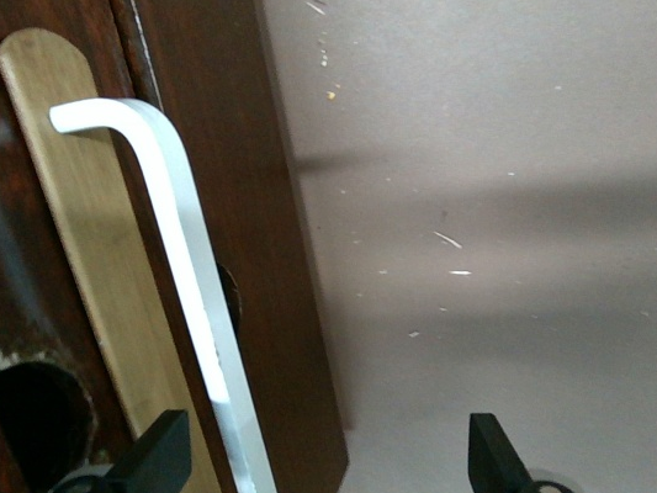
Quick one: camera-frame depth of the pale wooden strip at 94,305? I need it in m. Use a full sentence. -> Looking through the camera, the pale wooden strip at 94,305 is about 0.140 meters away.
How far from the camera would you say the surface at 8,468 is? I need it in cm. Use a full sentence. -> Relative to the camera, the surface at 8,468 sits at a depth of 11.7 centimeters.
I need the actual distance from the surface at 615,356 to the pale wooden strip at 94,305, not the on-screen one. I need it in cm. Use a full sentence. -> The distance separating the surface at 615,356 and the pale wooden strip at 94,305 is roughly 26.5 centimeters.
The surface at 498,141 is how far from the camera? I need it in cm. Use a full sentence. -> The estimated depth of the surface at 498,141 from the camera is 24.8 centimeters.
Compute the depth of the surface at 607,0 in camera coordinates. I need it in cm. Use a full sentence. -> The surface at 607,0 appears at a camera distance of 21.6 centimeters.
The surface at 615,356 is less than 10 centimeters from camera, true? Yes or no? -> no
